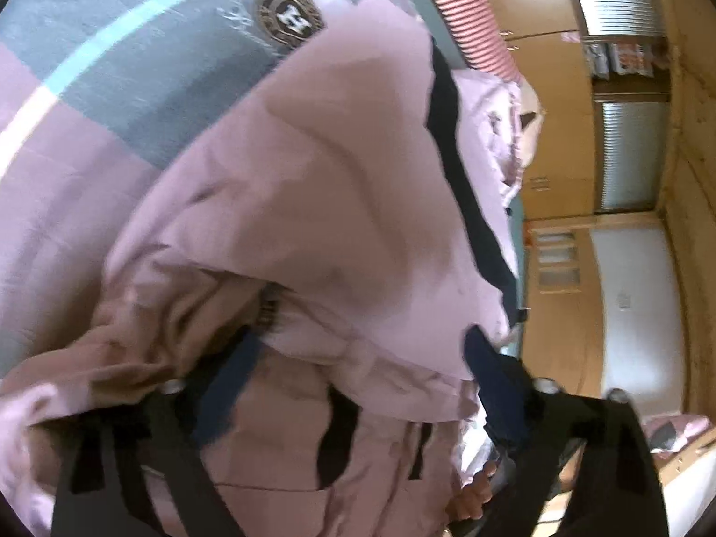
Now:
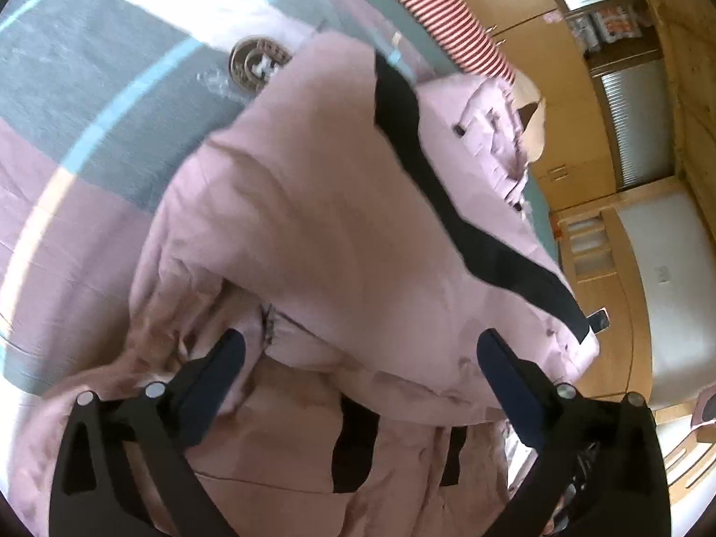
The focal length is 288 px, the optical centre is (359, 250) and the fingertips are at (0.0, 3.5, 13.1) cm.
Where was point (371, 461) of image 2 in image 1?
[349, 455]
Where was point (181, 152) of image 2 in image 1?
[187, 87]
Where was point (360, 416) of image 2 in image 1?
[344, 408]
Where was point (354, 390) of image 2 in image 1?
[347, 382]
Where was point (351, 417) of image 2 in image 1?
[337, 409]
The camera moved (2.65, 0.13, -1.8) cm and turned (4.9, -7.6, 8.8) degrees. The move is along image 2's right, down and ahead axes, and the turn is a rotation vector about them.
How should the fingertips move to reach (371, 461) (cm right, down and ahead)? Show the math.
In image 1: (349, 455)
Lens distortion: large, but it mostly cancels out here
Corrected for the turn = (349, 455) rotated by (-4.9, 7.6, -8.8) degrees = (424, 493)
Shift in x = 424 − 371 = 53 px
Pixels from centre = 424 − 359 = 65 px
Depth = (focal length × move right − pixels from centre × move ahead) / shift = (288 × 2.65 − 65 × (-1.8)) / 53 = (763.2 − (-117)) / 53 = 880.2 / 53 = 16.6 cm
Right of the camera ≈ 0.9 cm
Down from the camera ≈ 15.2 cm
Offset = (right, down, depth) − fingertips = (0.9, 15.2, 16.6) − (0.0, 3.5, 13.1) = (0.9, 11.7, 3.5) cm
Between the fingers? no
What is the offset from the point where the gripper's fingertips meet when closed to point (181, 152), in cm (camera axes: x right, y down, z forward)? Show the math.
In image 1: (187, 87)
Lens distortion: too large to triangulate
Estimated depth ≈ 14.5 cm
Right of the camera ≈ -11.0 cm
Down from the camera ≈ -6.1 cm
Offset = (right, down, depth) − fingertips = (-11.0, -6.1, 14.5) − (0.0, 3.5, 13.1) = (-11.0, -9.6, 1.4) cm
Between the fingers? no
